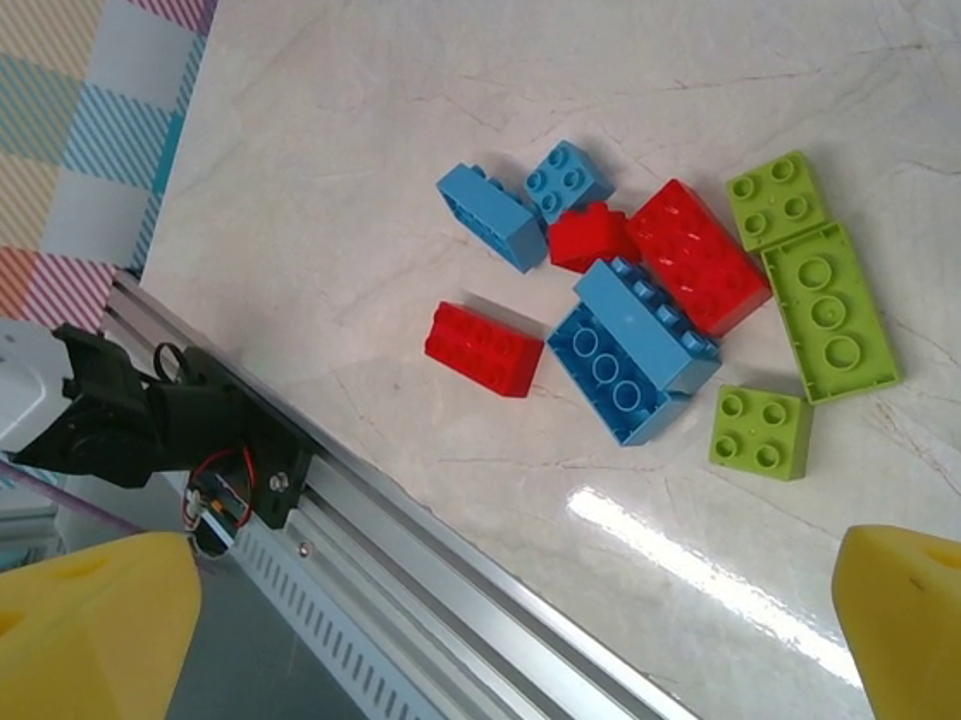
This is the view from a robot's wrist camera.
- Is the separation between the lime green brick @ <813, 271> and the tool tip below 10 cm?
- no
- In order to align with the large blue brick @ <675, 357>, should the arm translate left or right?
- Should be right.
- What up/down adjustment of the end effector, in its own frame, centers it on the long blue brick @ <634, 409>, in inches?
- For the arm to point straight at the long blue brick @ <634, 409>, its up/down shift in the gripper's own frame is 3.7 in down.
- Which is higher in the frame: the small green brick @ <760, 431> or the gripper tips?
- In the frame, the small green brick @ <760, 431> appears higher than the gripper tips.
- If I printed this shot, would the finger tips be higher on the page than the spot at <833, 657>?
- Yes.
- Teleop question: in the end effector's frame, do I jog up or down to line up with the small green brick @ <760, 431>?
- To aim directly at the small green brick @ <760, 431>, the end effector must shift, in its own frame, down.
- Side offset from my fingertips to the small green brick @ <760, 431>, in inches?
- Roughly 3.8 in to the right for the small green brick @ <760, 431>.
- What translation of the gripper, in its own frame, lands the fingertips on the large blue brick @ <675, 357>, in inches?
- The TCP reaches the large blue brick @ <675, 357> after a tool-frame translation of 2.6 in to the right, 2.5 in down and 6.5 in forward.
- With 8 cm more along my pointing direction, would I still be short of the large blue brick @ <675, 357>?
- yes
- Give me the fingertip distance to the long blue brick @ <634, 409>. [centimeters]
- Distance is 20.3 cm.
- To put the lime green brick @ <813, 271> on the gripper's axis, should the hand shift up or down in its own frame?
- For pointing at the lime green brick @ <813, 271>, the required vertical shift in gripper coordinates is down.
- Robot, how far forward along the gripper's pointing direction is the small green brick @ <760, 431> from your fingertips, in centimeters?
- 14.3 cm along the approach axis.
